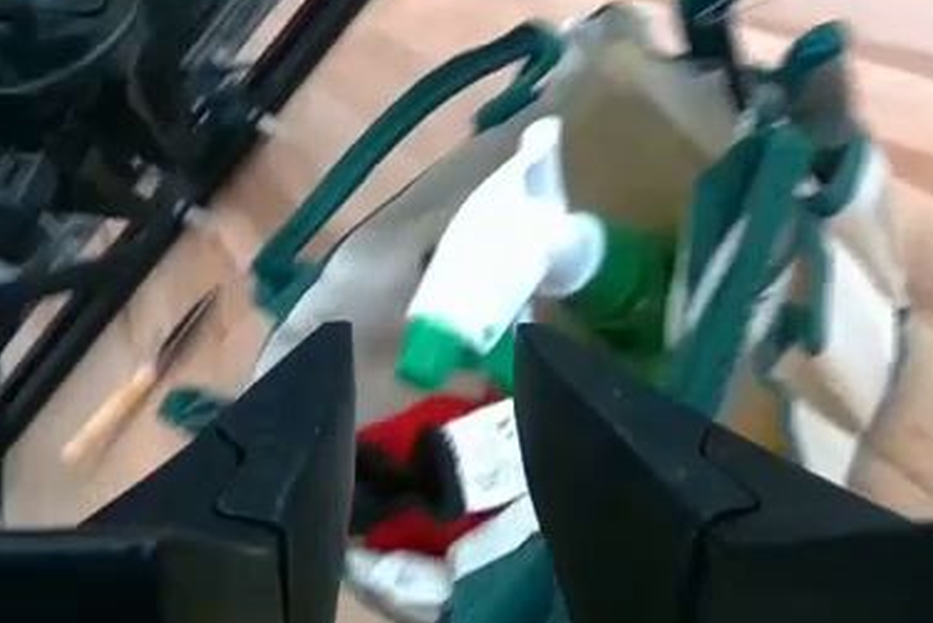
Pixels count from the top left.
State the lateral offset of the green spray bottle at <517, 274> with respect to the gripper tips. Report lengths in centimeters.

2.9 cm right

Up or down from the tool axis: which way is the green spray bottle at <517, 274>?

down

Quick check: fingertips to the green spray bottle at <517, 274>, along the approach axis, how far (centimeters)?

10.3 cm

